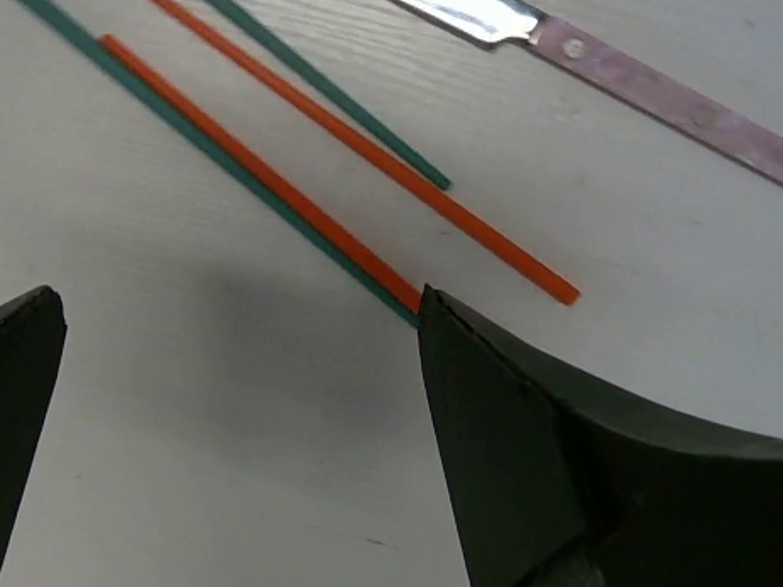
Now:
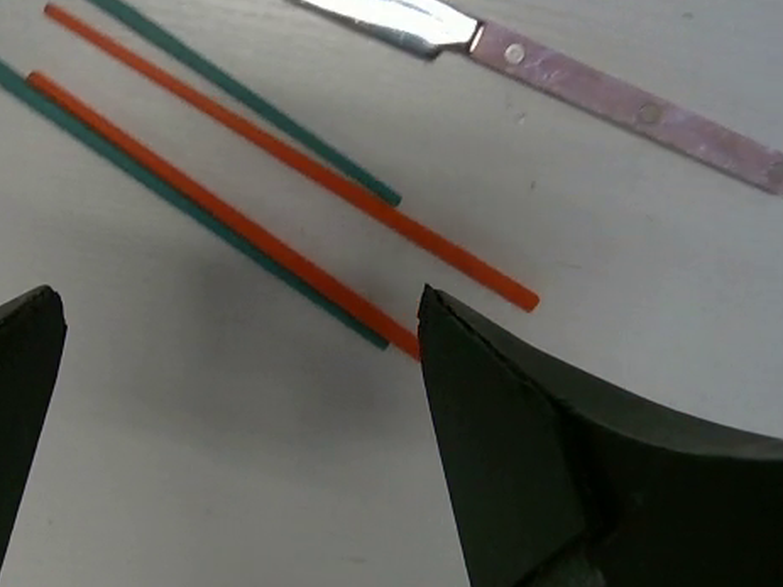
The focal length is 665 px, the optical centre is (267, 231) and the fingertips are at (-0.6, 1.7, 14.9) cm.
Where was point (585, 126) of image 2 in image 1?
[640, 125]
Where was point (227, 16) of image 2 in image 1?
out of view
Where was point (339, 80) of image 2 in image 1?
[399, 63]
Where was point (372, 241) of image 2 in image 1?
[419, 224]
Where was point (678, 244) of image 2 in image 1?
[723, 249]
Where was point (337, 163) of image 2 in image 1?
[391, 144]
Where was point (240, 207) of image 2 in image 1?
[295, 181]
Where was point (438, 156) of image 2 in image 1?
[490, 145]
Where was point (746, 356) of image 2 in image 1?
out of view
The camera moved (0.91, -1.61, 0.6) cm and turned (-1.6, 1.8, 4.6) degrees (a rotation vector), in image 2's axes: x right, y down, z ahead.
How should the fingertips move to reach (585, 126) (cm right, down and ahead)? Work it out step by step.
In image 1: (640, 125)
Lens distortion: small
With the camera's turn undone = (640, 125) rotated by (1.6, -1.8, -4.6) degrees = (605, 79)
Shift in y = 79 − 126 = -47 px
Pixels from centre = 79 − 231 = -152 px
Depth = (focal length × move down − pixels from centre × move ahead) ÷ shift = (665 × (-1.61) − (-152) × 0.6) ÷ (-47) = (-1070.65 − (-91.2)) ÷ (-47) = -979.45 ÷ (-47) = 20.8 cm
Right of the camera ≈ 10.1 cm
Down from the camera ≈ -3.3 cm
Offset = (right, down, depth) − fingertips = (10.1, -3.3, 20.8) − (-0.6, 1.7, 14.9) = (10.7, -5.0, 5.9) cm
Is that point where the fingertips would close? no
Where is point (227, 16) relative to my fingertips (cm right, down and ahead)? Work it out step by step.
In image 1: out of view, so can't triangulate
Depth ≈ 21.0 cm
Right of the camera = (x − centre x) × depth ÷ focal length = (227 − 267) × 21.0 ÷ 665 = -1.3 cm
Down from the camera = (y − centre y) × depth ÷ focal length = (16 − 231) × 21.0 ÷ 665 = -6.8 cm
Offset = (right, down, depth) − fingertips = (-1.3, -6.8, 21.0) − (-0.6, 1.7, 14.9) = (-0.7, -8.5, 6.1) cm
Is that point where the fingertips would close? no
